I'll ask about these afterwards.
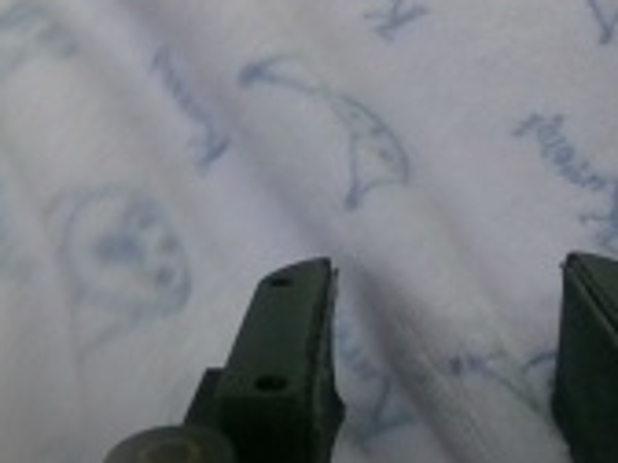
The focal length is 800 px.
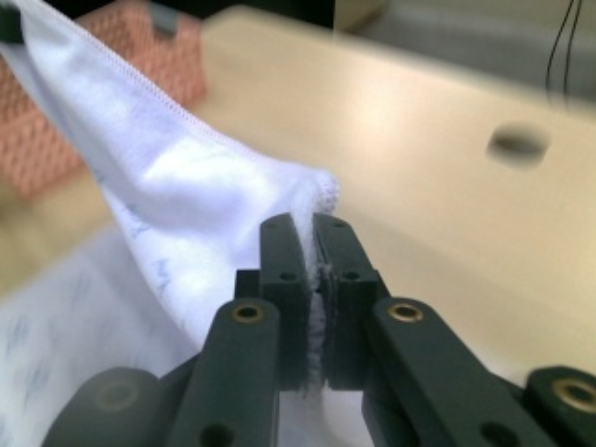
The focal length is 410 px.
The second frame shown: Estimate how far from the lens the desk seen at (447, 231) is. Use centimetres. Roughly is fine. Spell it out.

Thirty-four centimetres.

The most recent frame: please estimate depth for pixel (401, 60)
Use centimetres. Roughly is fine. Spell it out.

Fifty-three centimetres.

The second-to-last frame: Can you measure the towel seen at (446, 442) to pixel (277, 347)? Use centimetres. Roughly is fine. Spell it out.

Three centimetres.

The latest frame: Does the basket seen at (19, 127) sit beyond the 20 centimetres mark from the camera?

Yes.

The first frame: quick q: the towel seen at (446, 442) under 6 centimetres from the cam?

No.

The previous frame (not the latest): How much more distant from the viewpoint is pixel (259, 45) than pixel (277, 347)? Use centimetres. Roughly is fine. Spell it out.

Six centimetres.

